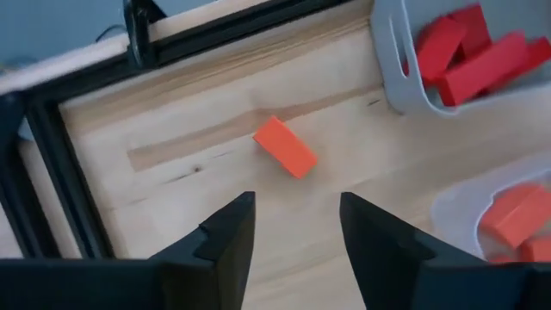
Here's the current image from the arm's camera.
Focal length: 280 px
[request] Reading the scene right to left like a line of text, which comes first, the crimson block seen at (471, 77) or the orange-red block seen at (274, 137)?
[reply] the crimson block
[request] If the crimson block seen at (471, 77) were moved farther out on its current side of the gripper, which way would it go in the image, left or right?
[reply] right
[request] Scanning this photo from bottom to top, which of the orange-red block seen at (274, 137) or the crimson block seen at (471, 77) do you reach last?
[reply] the crimson block
